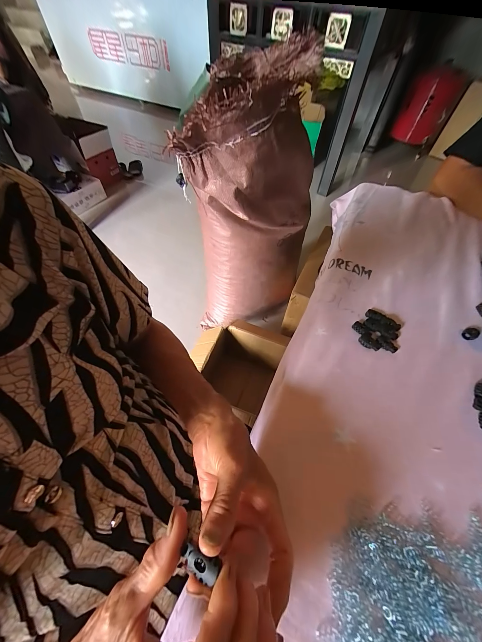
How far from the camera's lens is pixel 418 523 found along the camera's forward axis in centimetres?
23.0

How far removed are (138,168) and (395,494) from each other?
182.3 centimetres

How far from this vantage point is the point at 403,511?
23.5 centimetres

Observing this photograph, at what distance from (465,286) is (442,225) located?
0.702 ft

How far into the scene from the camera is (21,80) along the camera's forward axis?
3.336ft

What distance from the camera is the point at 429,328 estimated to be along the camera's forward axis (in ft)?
1.214

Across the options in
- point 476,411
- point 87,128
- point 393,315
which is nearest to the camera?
point 476,411

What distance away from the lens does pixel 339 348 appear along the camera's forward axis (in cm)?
33.7

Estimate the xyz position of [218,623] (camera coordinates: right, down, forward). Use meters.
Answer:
(-0.012, 0.163, 0.129)

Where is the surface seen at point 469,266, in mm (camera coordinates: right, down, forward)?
(451, -108, 471)

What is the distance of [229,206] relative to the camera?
0.536m

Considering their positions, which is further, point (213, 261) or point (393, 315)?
point (213, 261)

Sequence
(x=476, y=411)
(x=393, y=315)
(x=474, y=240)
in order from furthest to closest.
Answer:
(x=474, y=240), (x=393, y=315), (x=476, y=411)

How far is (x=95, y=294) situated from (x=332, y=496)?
31.7cm

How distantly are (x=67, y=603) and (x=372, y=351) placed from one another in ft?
1.378

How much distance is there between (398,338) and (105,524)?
1.365 feet

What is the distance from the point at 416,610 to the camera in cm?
19.5

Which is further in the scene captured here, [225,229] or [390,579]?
[225,229]

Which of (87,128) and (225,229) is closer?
(225,229)

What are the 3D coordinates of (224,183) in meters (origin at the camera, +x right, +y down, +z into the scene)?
(-0.034, -0.277, 0.481)

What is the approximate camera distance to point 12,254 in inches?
6.61

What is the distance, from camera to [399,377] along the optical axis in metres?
0.318

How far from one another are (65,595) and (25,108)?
5.463 feet
